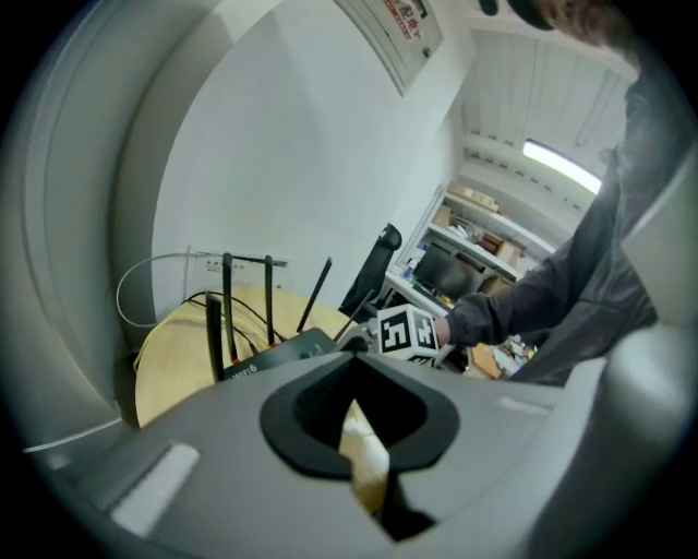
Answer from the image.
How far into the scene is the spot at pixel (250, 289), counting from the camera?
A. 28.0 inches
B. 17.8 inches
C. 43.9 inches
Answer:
B. 17.8 inches
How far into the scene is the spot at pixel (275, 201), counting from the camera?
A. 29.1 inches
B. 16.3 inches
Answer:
B. 16.3 inches
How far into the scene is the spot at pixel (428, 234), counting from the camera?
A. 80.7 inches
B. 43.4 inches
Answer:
A. 80.7 inches
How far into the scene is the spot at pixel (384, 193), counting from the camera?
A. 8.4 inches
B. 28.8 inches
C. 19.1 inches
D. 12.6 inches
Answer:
B. 28.8 inches
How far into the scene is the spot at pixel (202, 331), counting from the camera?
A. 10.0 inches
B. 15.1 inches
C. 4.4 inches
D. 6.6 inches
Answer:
A. 10.0 inches
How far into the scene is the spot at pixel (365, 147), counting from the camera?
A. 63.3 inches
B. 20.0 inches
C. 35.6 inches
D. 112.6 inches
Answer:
B. 20.0 inches
